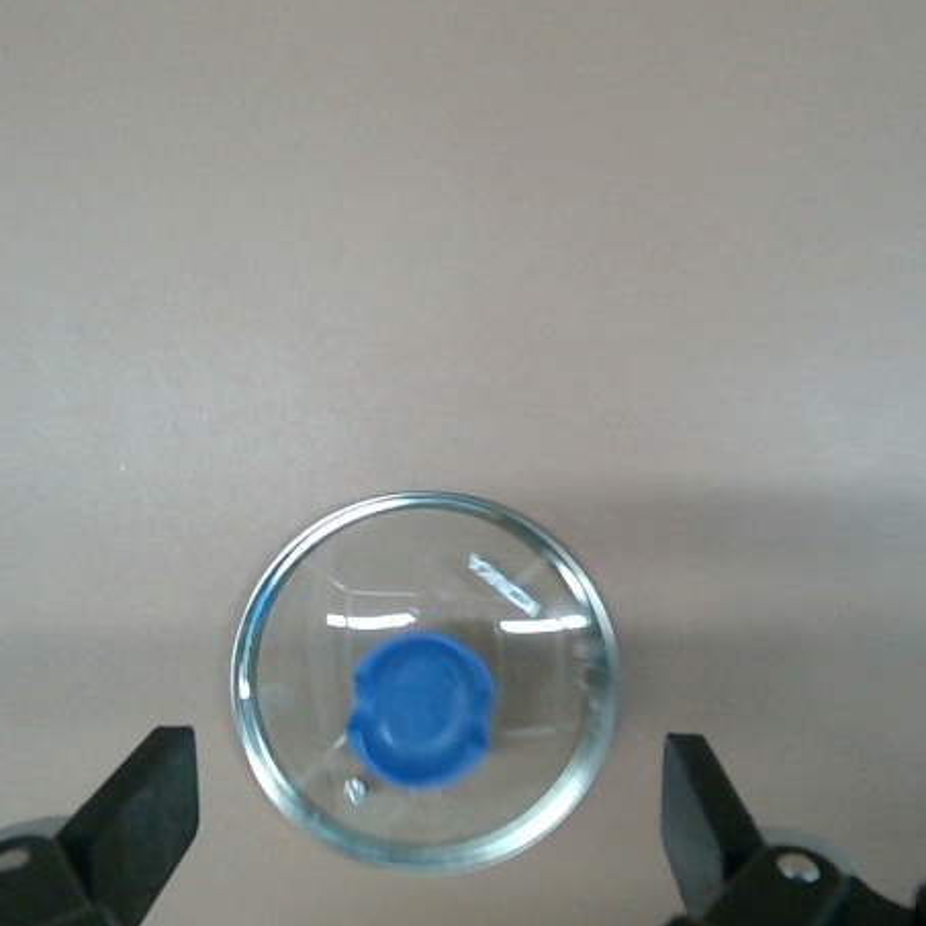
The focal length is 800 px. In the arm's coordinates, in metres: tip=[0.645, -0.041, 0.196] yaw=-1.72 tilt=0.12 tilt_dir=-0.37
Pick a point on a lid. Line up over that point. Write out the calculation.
Lid: at (426, 644)
Spot straight below the gripper: (445, 651)
Gap right in the image ~ -0.008 m
Gap up in the image ~ 0.003 m
Image right, in the arm's axes = (cos(yaw), sin(yaw)) = (cos(-1.72), sin(-1.72)) = (-0.149, -0.989)
Image up, in the arm's axes = (-sin(yaw), cos(yaw)) = (0.989, -0.149)
Move = gap right * image right + gap up * image up = -0.008 * (-0.149, -0.989) + 0.003 * (0.989, -0.149) = (0.004, 0.007) m
Target = tip + move = (0.645, -0.041) + (0.004, 0.007) = (0.649, -0.034) m
Length of the move = sqrt(0.004**2 + 0.007**2) = 0.008 m
Lined up before the move (within 0.02 m)? 0.008 < 0.02, so yes
